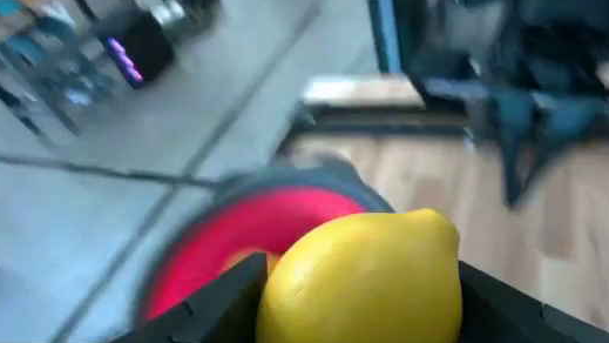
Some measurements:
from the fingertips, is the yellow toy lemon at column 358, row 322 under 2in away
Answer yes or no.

yes

